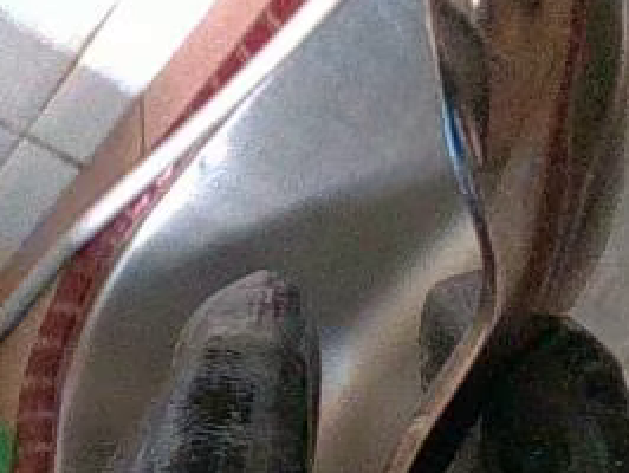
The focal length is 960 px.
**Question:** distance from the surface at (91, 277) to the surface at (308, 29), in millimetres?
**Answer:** 158 millimetres

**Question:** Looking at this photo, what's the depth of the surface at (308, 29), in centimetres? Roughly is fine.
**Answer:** 37 centimetres

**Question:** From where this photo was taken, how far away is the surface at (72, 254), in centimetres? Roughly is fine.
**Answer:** 45 centimetres

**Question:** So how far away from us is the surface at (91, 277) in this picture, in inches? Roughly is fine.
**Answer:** 17 inches

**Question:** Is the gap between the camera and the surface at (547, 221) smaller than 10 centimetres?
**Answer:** yes

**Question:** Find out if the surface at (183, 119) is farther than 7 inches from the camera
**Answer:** yes

